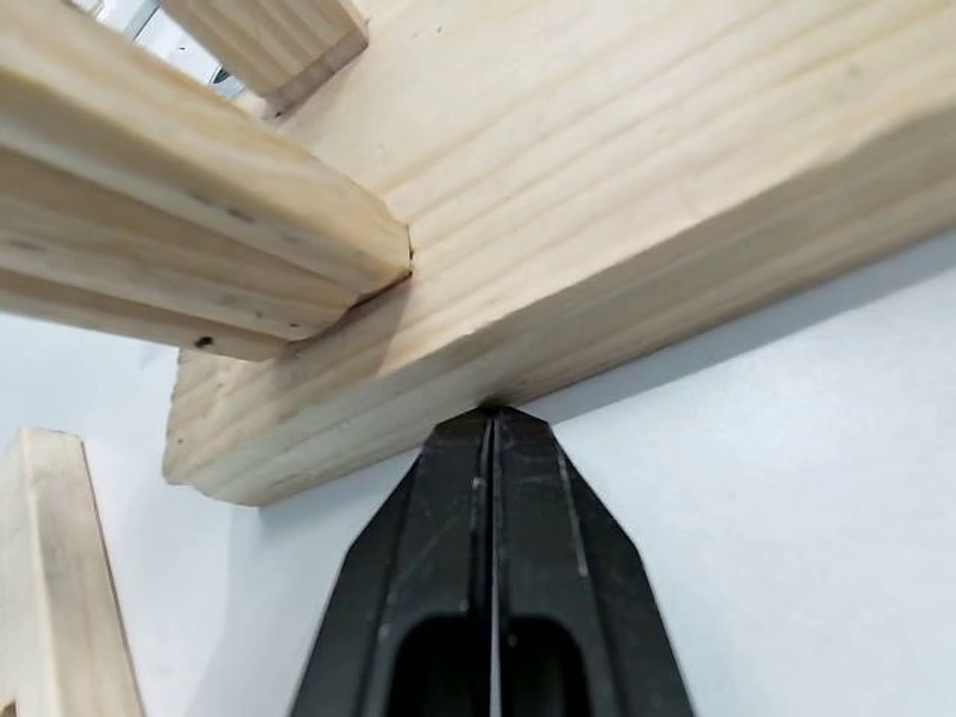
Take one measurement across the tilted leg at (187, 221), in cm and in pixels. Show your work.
Real size ≈ 4.1 cm
Endpoints: (163, 342), (213, 94)
Size in pixels = √((213 - 163)² + (342 - 94)²) = 253 px
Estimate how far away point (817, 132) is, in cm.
5.9
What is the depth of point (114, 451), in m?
0.172
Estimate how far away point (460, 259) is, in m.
0.082
